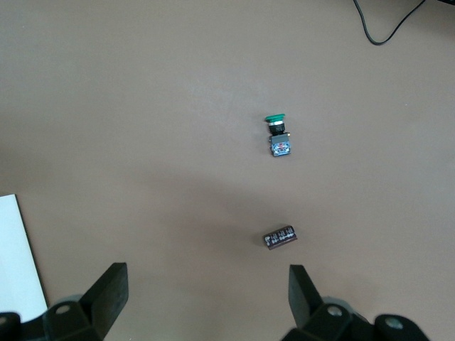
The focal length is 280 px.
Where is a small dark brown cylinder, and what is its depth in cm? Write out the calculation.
Position in the image: (280, 236)
Edge pixels: (265, 243), (294, 231)
Apparent size = √((294 − 265)² + (243 − 231)²) = 31 px
Actual size ≈ 6.3 cm
Distance = focal length × actual size / apparent size = 280 × 6.3 / 31 = 56.9 cm
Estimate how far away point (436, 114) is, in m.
0.54
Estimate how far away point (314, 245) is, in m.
0.57
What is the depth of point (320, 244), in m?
0.57
